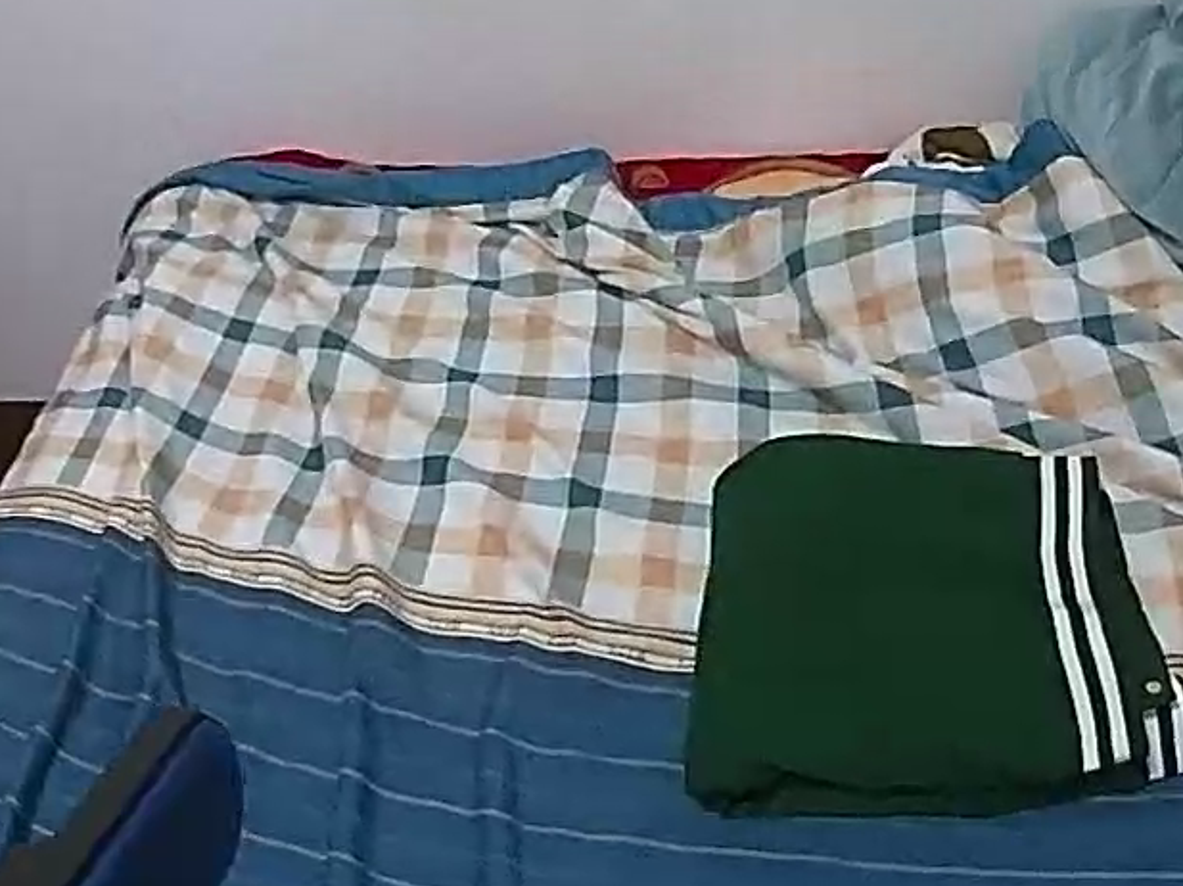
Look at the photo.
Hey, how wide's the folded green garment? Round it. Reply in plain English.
I'd say 32 centimetres.
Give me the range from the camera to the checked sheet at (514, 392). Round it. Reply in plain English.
Somewhere near 104 centimetres.
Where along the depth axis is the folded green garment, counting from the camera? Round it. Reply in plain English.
Roughly 77 centimetres from the viewpoint.
